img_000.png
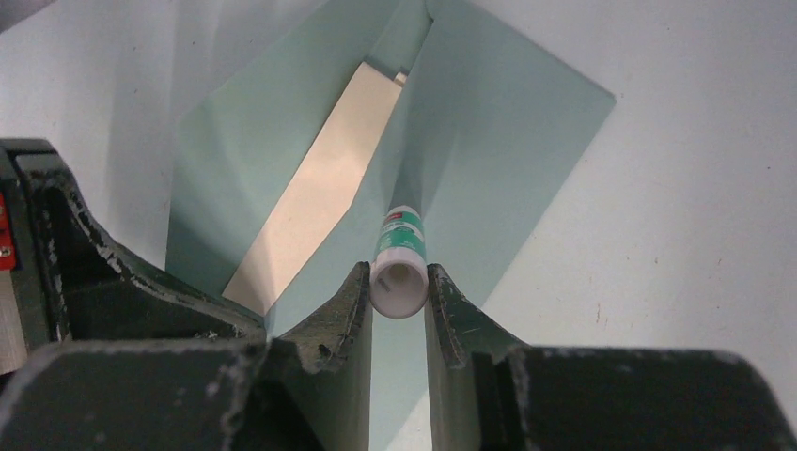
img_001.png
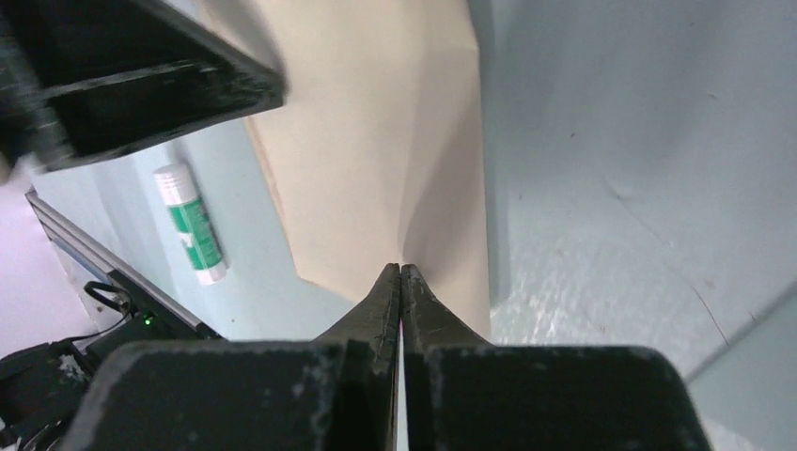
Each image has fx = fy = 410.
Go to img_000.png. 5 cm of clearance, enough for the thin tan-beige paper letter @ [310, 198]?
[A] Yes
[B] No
A
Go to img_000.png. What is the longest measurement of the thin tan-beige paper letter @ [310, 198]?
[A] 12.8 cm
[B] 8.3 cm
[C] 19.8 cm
A
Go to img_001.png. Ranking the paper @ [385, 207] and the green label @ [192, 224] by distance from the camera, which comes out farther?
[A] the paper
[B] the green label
B
